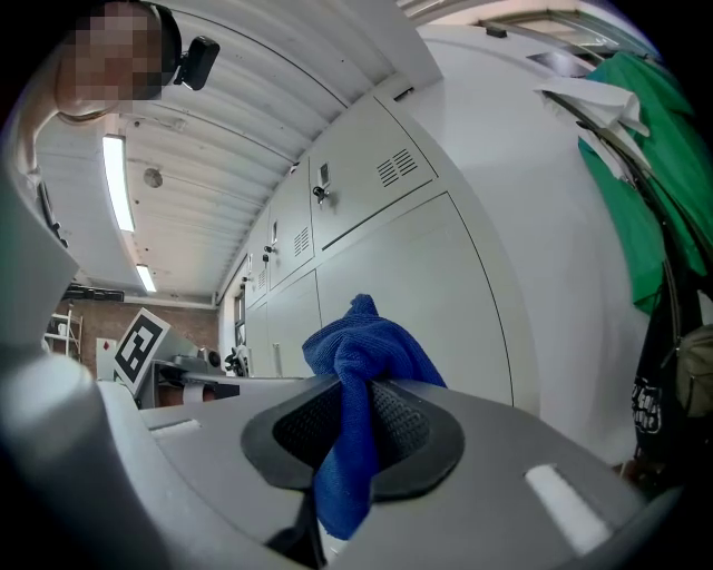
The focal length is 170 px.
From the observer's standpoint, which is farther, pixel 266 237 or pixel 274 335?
pixel 266 237

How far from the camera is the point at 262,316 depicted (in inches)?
21.87

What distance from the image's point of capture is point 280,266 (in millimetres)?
496

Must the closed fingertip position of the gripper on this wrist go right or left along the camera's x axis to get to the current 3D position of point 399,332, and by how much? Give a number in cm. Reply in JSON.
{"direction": "right", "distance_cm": 3.5}

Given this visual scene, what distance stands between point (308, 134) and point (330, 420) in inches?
73.13

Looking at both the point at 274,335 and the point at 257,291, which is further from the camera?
the point at 257,291

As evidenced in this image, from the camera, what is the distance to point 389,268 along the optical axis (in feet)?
0.818

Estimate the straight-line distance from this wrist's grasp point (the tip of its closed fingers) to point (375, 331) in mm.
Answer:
32

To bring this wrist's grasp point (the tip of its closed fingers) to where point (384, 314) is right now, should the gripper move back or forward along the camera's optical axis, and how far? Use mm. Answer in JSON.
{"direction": "forward", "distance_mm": 139}

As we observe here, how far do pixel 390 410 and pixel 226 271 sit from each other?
154.64 inches

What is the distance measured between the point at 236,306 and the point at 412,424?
4.441 m

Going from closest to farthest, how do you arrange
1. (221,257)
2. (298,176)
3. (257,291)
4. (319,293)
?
(319,293)
(298,176)
(257,291)
(221,257)

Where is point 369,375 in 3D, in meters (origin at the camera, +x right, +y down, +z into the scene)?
(0.007, 0.053, 0.095)

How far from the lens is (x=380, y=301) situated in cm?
25.3

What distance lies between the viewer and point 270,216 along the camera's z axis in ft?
2.111

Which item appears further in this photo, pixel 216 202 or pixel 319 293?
pixel 216 202

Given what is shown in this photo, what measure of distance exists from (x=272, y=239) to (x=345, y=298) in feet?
1.472

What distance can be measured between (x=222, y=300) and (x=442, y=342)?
5011mm

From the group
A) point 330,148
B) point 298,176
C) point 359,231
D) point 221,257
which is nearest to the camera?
point 359,231

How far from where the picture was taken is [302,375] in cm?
36.0

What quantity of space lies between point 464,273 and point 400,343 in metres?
0.136

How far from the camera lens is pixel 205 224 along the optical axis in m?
1.715

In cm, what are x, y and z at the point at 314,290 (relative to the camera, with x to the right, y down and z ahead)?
(-9.3, 0.4, 36.2)

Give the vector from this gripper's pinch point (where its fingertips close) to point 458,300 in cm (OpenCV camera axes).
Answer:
(12.7, -3.9, 7.6)

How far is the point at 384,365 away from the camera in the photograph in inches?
3.87

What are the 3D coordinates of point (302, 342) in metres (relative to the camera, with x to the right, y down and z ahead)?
(-0.127, 0.126, 0.371)

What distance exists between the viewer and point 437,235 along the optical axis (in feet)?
0.677
